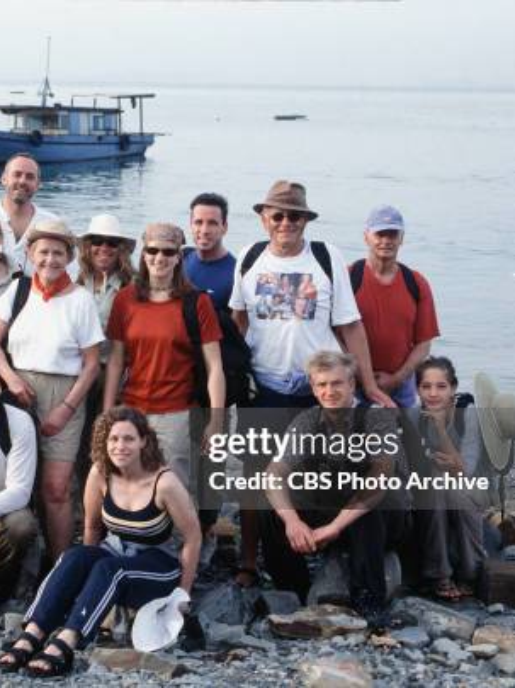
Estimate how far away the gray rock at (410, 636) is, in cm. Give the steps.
Opposite edges: (391, 637), (429, 636)
Actual size: about 18.8 cm
Size in pixels = sqrt((429 - 391)^2 + (637 - 636)^2) = 38 px
Focal length: about 1270 px
Distance = focal length * actual size / size in pixels = 1270 * 18.8 / 38 = 628.3 cm
